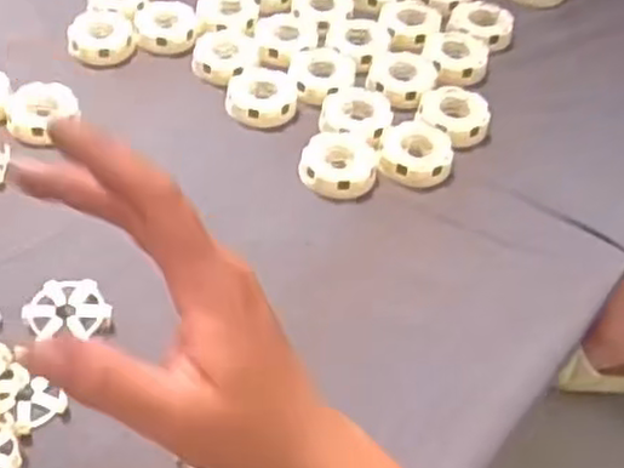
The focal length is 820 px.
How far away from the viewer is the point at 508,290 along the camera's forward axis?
653 millimetres

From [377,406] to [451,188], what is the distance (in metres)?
0.250

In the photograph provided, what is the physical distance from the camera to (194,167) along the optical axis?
73.4cm

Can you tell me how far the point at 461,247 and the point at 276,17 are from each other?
0.347 meters

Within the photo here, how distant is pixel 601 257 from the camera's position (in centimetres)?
69.7

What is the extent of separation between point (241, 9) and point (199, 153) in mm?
222

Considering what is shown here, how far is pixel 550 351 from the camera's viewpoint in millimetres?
626

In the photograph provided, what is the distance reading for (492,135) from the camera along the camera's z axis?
812 mm

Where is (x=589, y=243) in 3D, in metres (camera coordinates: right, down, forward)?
(0.226, 0.009, 0.706)

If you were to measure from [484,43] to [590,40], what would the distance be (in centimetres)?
12.6

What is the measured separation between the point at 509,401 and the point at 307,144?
29.2cm

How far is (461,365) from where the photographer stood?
604mm

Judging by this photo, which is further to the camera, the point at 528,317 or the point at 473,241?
the point at 473,241

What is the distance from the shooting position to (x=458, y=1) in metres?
0.934

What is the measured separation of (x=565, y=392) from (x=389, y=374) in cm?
92.2

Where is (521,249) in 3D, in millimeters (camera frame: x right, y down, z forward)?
(169, 14, 694)

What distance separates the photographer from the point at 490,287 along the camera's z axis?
2.155ft

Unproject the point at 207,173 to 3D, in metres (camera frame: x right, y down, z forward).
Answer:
(-0.095, -0.052, 0.731)

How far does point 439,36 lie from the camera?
0.884m
